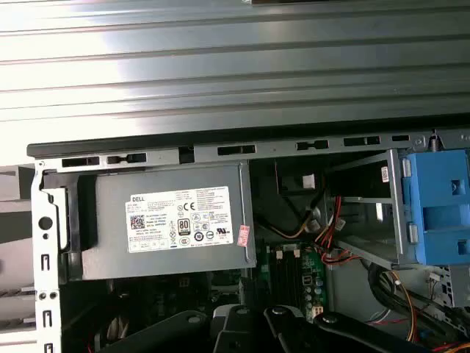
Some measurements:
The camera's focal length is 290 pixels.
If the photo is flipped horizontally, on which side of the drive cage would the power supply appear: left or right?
right
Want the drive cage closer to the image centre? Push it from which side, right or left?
right
